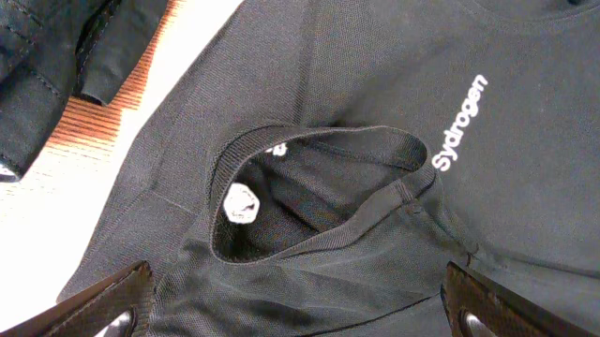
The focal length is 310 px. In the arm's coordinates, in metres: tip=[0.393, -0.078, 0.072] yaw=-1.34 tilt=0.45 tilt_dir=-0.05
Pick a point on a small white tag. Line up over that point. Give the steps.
Small white tag: at (242, 202)
Where the gripper would land: (283, 234)
Error right in the image ≈ -0.020 m
Error up in the image ≈ 0.017 m
Image right, in the arm's axes = (cos(yaw), sin(yaw)) = (cos(-1.34), sin(-1.34)) = (0.229, -0.973)
Image up, in the arm's axes = (-sin(yaw), cos(yaw)) = (0.973, 0.229)
Move = error right × image right + error up × image up = -0.020 × (0.229, -0.973) + 0.017 × (0.973, 0.229) = (0.012, 0.023) m
Goal = tip + move = (0.393, -0.078) + (0.012, 0.023) = (0.405, -0.055) m
Distance to move = √(0.012² + 0.023²) = 0.026 m
Lined up before moving (within 0.02 m)? 0.026 ≥ 0.02, so no
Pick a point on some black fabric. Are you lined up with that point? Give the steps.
Black fabric: at (73, 42)
Where the gripper would land: (283, 234)
Error right in the image ≈ -0.093 m
Error up in the image ≈ 0.086 m
Image right, in the arm's axes = (cos(yaw), sin(yaw)) = (cos(-1.34), sin(-1.34)) = (0.229, -0.973)
Image up, in the arm's axes = (-sin(yaw), cos(yaw)) = (0.973, 0.229)
Move = error right × image right + error up × image up = -0.093 × (0.229, -0.973) + 0.086 × (0.973, 0.229) = (0.062, 0.110) m
Goal = tip + move = (0.393, -0.078) + (0.062, 0.110) = (0.455, 0.032) m
Distance to move = √(0.062² + 0.110²) = 0.126 m
Lined up (within 0.02 m)? 0.126 ≥ 0.02, so no
